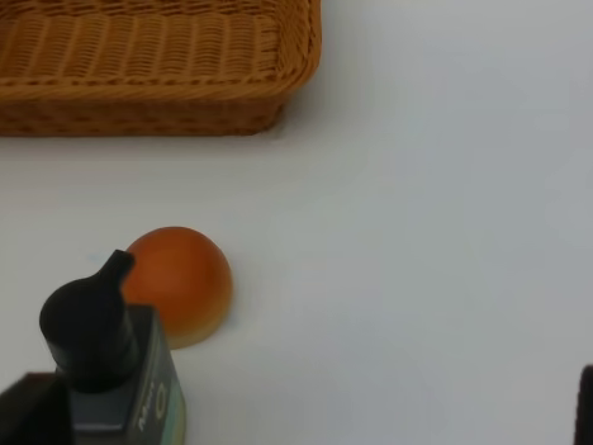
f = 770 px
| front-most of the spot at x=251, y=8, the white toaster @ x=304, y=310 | not visible |
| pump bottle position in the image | x=119, y=393 |
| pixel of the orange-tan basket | x=112, y=107 |
